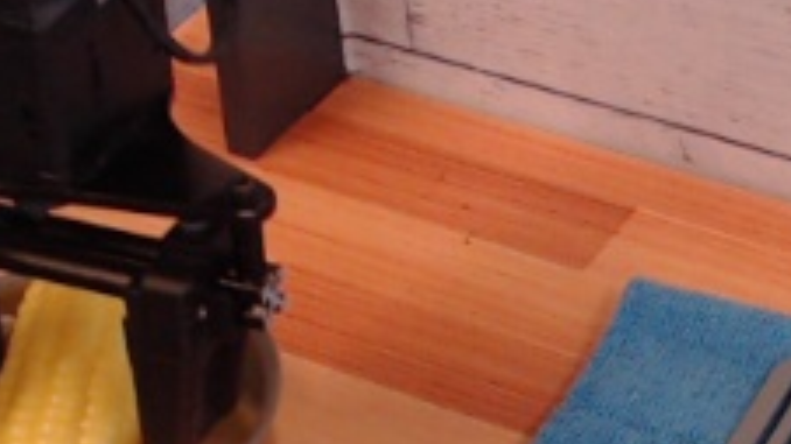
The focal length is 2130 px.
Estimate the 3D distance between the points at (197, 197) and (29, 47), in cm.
4.1
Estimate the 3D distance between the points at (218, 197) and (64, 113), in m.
0.032
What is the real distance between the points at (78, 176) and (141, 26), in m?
0.035
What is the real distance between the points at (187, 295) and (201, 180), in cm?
2.3
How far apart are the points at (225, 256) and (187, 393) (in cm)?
2.9
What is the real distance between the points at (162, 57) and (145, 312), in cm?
5.7
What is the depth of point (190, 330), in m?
0.421
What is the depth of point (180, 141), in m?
0.427
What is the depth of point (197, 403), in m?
0.435
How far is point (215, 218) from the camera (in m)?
0.425
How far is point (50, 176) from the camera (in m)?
0.411
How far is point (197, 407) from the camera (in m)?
0.436
